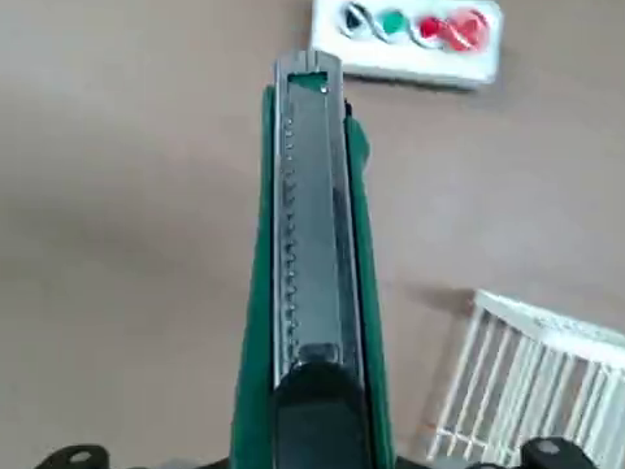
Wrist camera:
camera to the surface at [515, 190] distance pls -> 20.6 in
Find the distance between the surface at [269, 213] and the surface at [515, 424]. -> 20.0 in
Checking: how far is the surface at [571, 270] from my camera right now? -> 20.7 in
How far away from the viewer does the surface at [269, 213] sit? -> 5.2 in
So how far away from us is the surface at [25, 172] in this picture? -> 20.9 in
